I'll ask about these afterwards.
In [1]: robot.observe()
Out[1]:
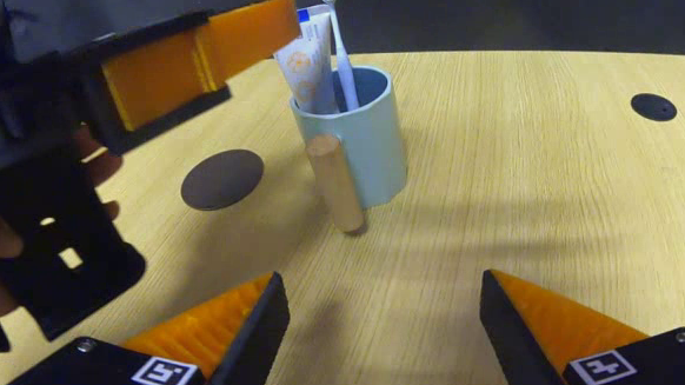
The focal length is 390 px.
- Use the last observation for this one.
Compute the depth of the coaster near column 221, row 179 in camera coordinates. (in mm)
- It's roughly 361 mm from the lens.
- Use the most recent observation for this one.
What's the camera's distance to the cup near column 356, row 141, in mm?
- It's roughly 246 mm from the lens.
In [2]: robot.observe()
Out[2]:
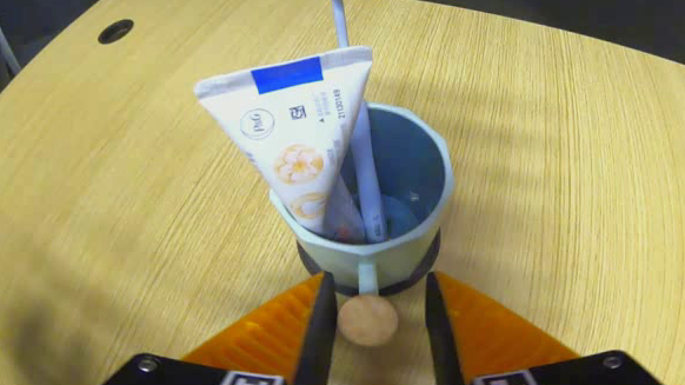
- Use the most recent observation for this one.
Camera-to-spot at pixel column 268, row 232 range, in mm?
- Its depth is about 238 mm.
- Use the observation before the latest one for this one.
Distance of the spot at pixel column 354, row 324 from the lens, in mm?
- Roughly 225 mm from the viewpoint.
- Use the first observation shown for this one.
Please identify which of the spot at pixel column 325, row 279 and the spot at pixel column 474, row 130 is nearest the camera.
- The spot at pixel column 325, row 279 is closer.
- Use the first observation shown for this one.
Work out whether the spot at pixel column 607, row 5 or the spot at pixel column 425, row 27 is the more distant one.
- It would be the spot at pixel column 425, row 27.
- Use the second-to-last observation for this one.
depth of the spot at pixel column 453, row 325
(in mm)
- 210 mm, roughly.
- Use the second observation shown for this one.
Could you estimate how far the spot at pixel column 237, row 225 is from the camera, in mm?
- About 242 mm.
